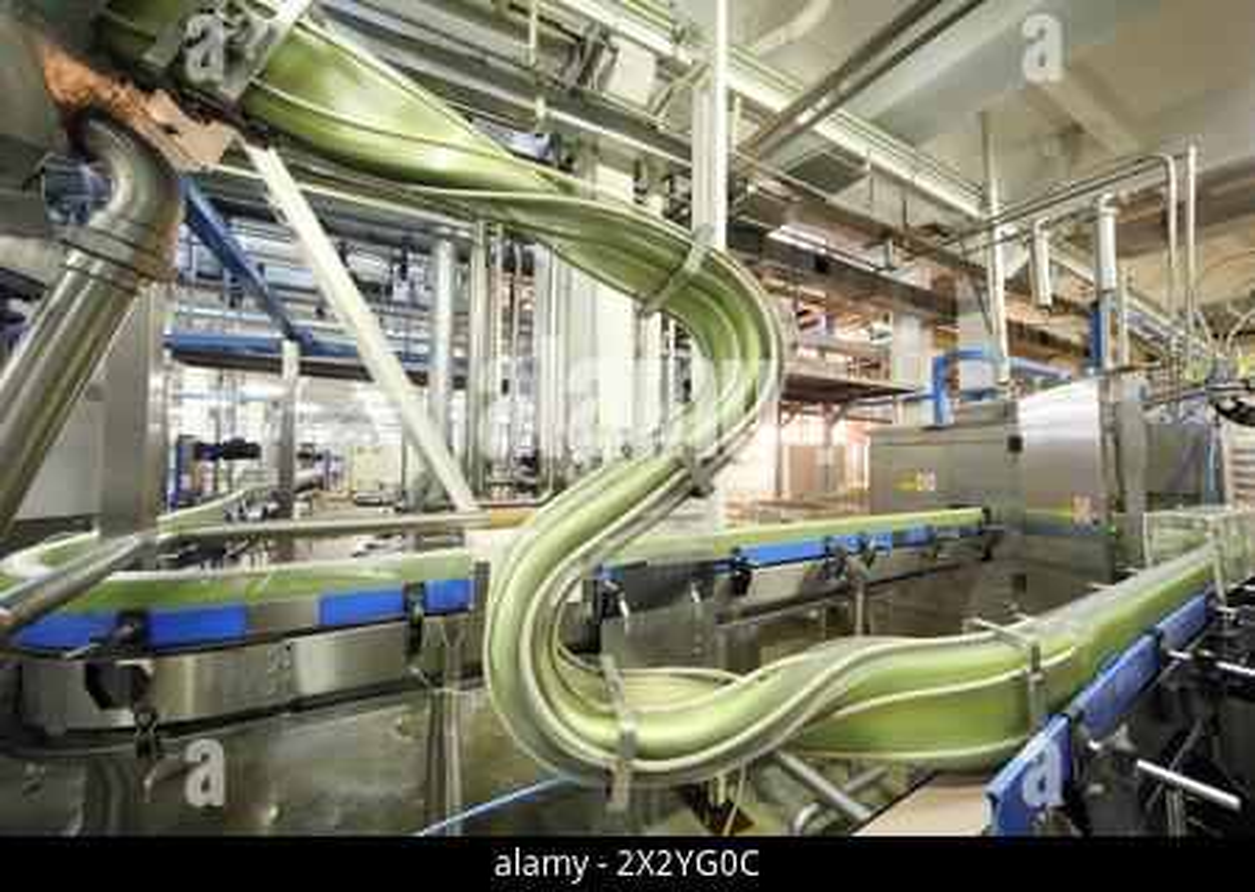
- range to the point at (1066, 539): 315cm
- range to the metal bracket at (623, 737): 106cm
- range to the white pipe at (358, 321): 211cm
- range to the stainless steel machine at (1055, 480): 319cm
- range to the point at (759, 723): 111cm
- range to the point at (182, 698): 140cm
